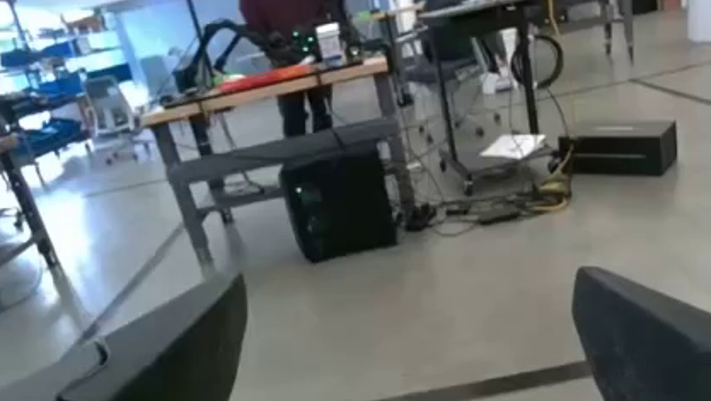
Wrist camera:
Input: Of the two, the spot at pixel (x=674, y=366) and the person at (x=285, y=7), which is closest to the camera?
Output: the spot at pixel (x=674, y=366)
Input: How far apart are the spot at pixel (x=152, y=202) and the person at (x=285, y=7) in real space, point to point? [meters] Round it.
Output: 2.0 metres
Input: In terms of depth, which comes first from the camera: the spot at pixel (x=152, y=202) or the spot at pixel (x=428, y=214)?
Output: the spot at pixel (x=428, y=214)
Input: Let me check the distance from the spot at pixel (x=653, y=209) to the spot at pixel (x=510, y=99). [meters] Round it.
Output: 2.1 metres
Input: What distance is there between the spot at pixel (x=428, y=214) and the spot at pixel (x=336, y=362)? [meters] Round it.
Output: 1.2 metres
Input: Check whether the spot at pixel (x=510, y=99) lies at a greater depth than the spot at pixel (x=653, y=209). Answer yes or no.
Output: yes
